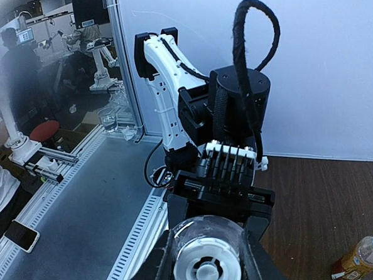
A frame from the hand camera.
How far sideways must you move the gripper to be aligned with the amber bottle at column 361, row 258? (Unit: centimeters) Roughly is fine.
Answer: 29 to the right
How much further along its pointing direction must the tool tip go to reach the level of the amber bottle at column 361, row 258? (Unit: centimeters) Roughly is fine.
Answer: 8
